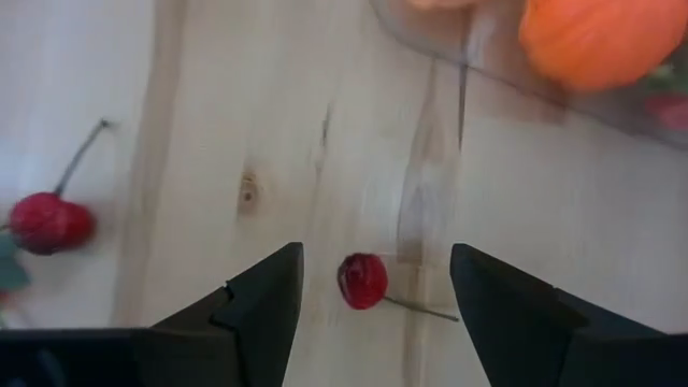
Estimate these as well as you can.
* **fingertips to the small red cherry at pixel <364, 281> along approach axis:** 9mm
